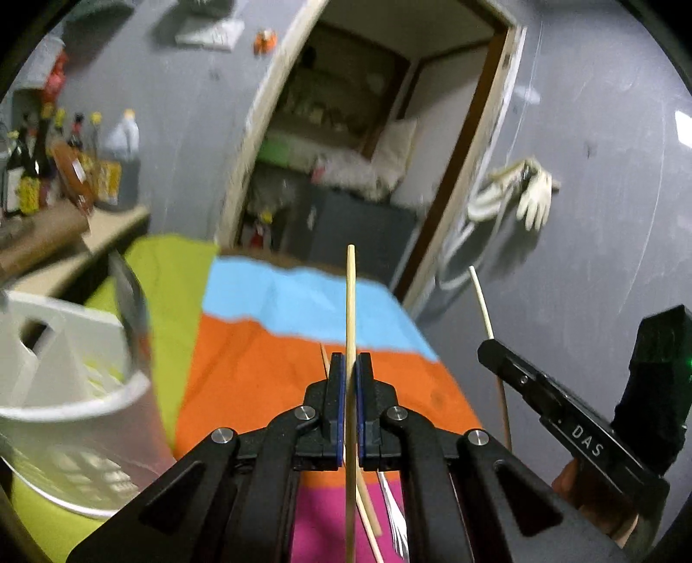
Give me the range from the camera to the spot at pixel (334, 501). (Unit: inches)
6.3 inches, roughly.
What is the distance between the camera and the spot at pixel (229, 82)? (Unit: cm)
45.6 centimetres from the camera.
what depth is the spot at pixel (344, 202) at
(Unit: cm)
I'd estimate 108.9 centimetres.
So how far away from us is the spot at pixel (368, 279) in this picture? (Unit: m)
It's roughly 0.545 metres from the lens.
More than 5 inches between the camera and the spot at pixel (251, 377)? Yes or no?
yes
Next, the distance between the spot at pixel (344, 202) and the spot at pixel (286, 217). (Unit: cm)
63.0 centimetres
